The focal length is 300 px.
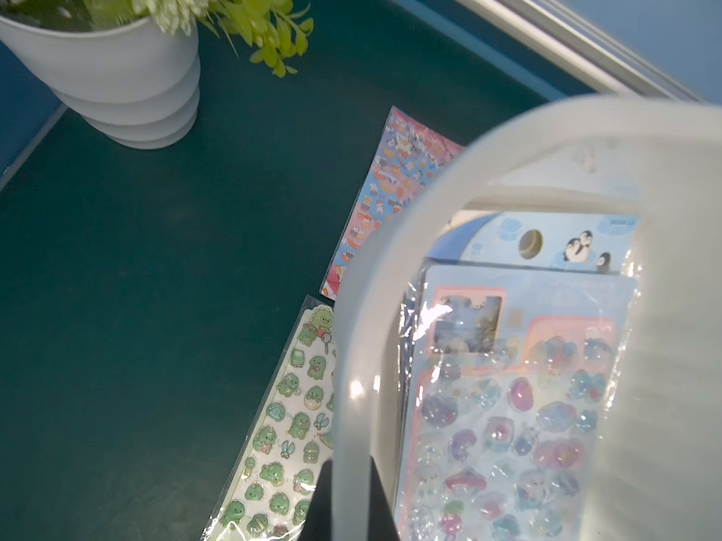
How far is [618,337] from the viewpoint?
0.124m

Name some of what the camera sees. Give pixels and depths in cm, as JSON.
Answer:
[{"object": "white flower pot", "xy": [118, 80], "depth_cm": 18.7}]

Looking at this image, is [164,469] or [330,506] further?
[164,469]

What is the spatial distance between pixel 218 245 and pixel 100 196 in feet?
0.336

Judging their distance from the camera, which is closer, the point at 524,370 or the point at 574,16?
the point at 524,370

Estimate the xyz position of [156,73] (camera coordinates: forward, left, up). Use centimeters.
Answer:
(20.0, 13.5, 12.2)

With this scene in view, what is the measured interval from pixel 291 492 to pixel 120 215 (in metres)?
0.255

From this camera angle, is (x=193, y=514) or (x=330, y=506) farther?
(x=193, y=514)

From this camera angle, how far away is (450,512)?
116 millimetres

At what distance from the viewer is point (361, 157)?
32.1 cm

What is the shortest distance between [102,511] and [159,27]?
0.297 meters

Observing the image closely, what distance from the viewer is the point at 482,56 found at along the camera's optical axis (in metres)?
0.402

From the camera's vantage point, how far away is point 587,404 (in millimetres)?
126

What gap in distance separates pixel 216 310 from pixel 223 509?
142 millimetres

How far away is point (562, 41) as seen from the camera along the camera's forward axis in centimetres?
33.7

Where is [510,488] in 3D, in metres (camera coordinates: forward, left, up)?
(0.123, -0.061, -0.084)

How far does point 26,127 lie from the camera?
0.793 ft

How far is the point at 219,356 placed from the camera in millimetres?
241
